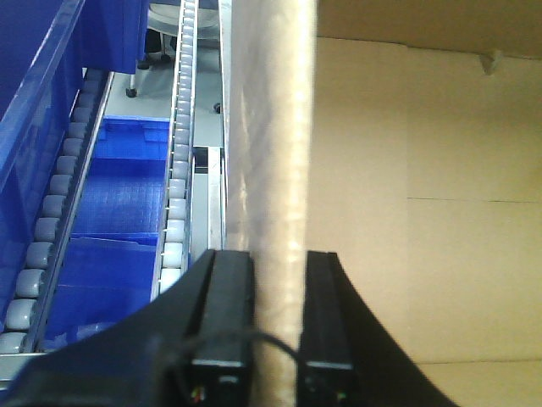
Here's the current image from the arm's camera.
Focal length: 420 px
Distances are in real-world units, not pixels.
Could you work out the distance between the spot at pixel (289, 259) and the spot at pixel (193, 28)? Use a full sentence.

distance from the spot at pixel (289, 259) to the spot at pixel (193, 28) is roughly 862 mm

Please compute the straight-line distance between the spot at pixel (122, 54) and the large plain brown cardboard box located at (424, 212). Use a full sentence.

The distance separating the spot at pixel (122, 54) and the large plain brown cardboard box located at (424, 212) is roughly 529 mm.

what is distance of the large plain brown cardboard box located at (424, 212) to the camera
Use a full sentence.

The large plain brown cardboard box located at (424, 212) sits 343 mm from the camera.

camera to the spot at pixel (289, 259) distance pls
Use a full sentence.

The photo places the spot at pixel (289, 259) at a depth of 88 mm.

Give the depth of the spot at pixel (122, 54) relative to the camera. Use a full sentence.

Along the camera's viewing axis, the spot at pixel (122, 54) is 665 mm out.

